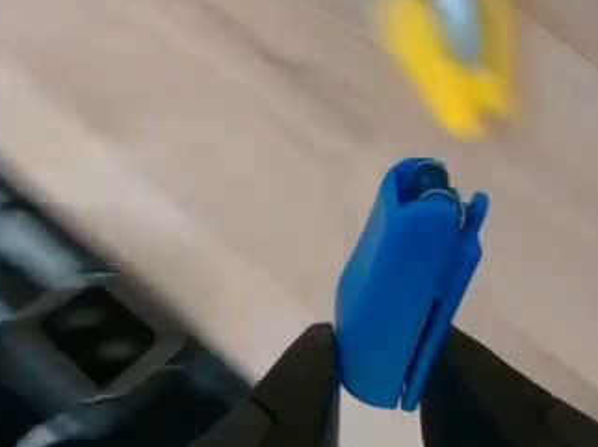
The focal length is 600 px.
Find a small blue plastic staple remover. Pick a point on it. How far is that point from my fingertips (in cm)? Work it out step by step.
Where the fingertips would meet: pixel (375, 346), depth: about 10.9 cm
Small blue plastic staple remover: pixel (407, 284), depth: about 8.7 cm
Ahead = object depth - fingertip depth = 8.7 - 10.9 = -2.2 cm
Right of the fingertips: about 0.2 cm
Down from the fingertips: about -1.3 cm
Total distance = sqrt(ahead^2 + right^2 + down^2) = sqrt((-2.2)^2 + 0.2^2 + (-1.3)^2) = 2.6 cm
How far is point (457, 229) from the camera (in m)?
0.083
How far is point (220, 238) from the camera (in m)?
0.221
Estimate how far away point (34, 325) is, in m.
0.210
